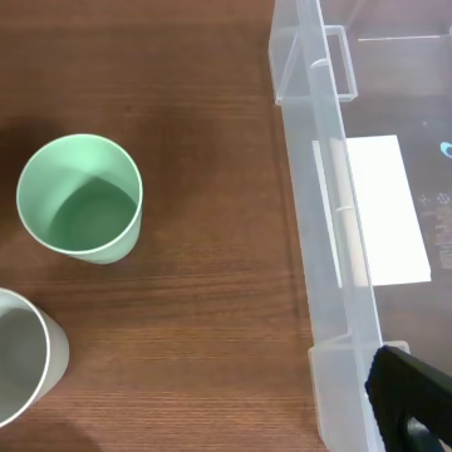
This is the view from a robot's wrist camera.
lateral offset of the green cup at x=79, y=188 from the gripper fingers? Write numbers in words.

Left by eight centimetres.

How far does the TCP still need to travel forward to reach the level of the green cup at x=79, y=188? Write numbers in words.

Twenty-two centimetres.

